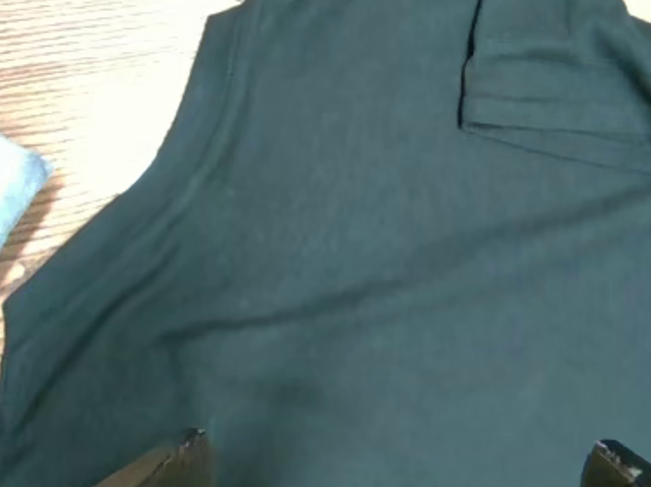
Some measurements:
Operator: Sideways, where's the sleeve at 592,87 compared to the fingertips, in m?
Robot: Roughly 0.113 meters to the right for the sleeve at 592,87.
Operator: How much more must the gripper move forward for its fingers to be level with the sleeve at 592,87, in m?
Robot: Around 0.274 meters to go.
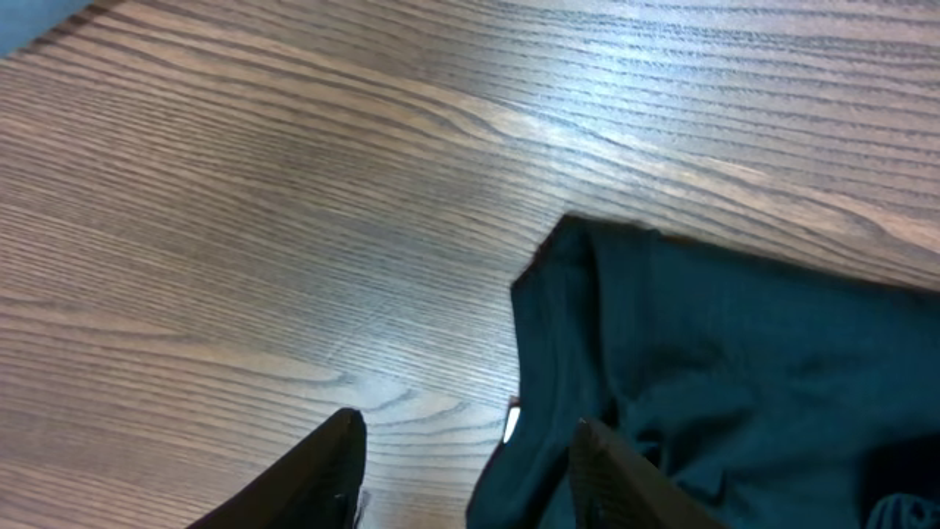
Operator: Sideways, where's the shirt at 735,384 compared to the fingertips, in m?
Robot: Roughly 0.146 meters to the right for the shirt at 735,384.
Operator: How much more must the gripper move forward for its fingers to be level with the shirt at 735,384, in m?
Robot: Around 0.137 meters to go.
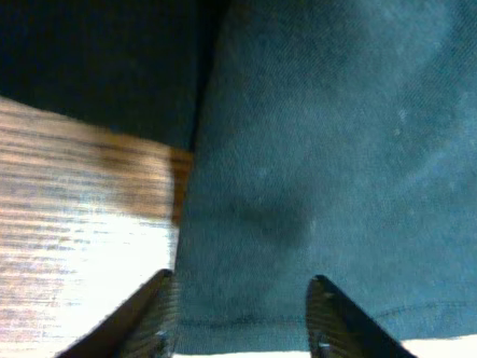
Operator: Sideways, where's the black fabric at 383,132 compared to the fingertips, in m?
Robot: Roughly 0.045 meters to the right for the black fabric at 383,132.
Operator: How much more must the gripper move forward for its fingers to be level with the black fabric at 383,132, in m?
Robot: Around 0.033 meters to go.
